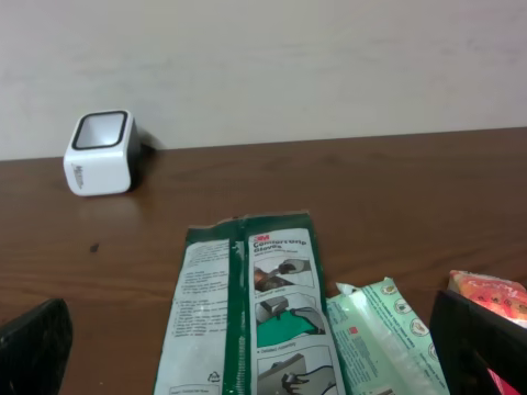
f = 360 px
Query: My fingers vs the packet at (249, 340): how far apart, left to right in mm? Digits only. Use signs: + is right.
Result: +3
Query: How much more forward travel do the fingers need to be level with the packet at (249, 340) in mm? Digits only.
Result: 125
Query: The packet at (249, 340): does the gripper go up or down in its camera picture to point straight at it?
Result: down
